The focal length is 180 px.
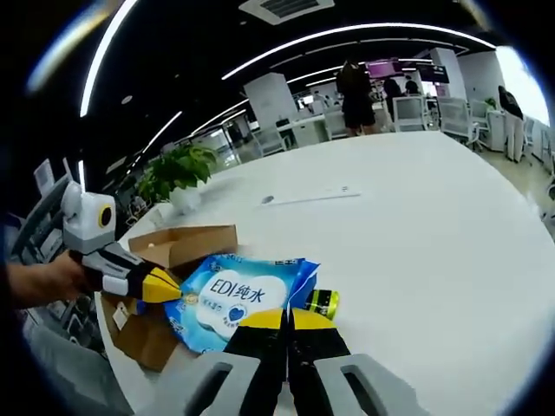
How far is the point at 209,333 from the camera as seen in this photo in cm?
13.8

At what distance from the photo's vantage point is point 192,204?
737 millimetres

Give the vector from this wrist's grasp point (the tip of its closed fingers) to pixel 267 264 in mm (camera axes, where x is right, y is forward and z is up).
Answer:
(-29, 50, 14)

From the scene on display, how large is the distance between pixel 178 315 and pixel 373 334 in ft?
0.673

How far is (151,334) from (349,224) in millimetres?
362

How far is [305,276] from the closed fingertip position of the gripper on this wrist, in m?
0.017

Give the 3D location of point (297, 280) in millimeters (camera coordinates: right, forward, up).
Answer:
(9, 136, -44)

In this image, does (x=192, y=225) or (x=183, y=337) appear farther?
(x=192, y=225)

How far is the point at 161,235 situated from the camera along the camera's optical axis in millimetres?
461

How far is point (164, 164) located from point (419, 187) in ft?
2.701

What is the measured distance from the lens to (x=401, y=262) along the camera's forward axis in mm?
201

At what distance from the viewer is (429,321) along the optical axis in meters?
0.125

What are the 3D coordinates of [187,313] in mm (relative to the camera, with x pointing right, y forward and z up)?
(-103, 156, -96)

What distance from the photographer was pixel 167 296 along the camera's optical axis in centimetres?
16.2

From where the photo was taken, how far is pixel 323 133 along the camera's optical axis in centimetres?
290.7

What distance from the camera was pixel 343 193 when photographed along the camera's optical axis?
0.394 metres

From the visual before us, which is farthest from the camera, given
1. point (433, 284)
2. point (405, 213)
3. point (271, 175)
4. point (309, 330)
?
point (271, 175)

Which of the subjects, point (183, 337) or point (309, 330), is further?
point (183, 337)

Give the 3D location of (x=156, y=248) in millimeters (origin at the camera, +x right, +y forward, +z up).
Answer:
(-337, 389, -67)

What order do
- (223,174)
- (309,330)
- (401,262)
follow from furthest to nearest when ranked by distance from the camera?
1. (223,174)
2. (401,262)
3. (309,330)

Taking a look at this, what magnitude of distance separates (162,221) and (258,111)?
531.6cm

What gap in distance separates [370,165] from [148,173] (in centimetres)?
77.1

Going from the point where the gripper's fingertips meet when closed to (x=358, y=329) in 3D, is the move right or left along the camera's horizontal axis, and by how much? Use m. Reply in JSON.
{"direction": "right", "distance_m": 0.065}

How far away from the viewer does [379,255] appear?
227 mm

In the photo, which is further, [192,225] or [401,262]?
[192,225]

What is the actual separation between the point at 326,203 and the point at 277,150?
3.060 metres

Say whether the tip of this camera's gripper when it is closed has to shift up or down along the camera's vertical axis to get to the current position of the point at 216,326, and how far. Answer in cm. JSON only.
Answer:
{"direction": "down", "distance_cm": 3.8}
